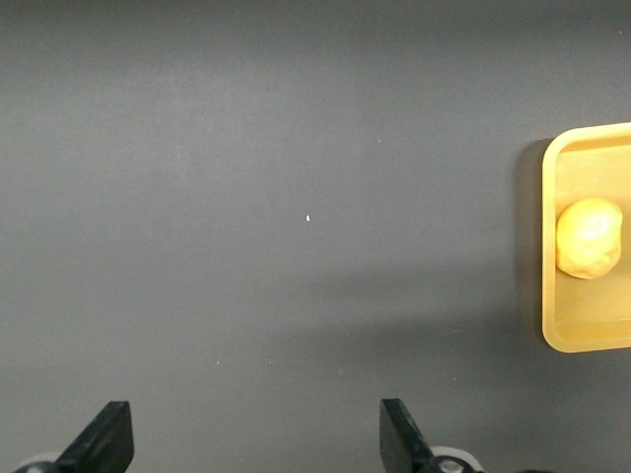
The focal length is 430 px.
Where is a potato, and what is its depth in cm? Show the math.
Location: (588, 238)
Edges: (586, 279), (590, 198)
Apparent size = sqrt((590 - 586)^2 + (279 - 198)^2) = 81 px
Real size: about 9.2 cm
Depth = focal length * real size / apparent size = 430 * 9.2 / 81 = 48.8 cm
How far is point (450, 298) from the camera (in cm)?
53.1
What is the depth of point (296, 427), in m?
0.57
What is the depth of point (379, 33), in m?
0.48
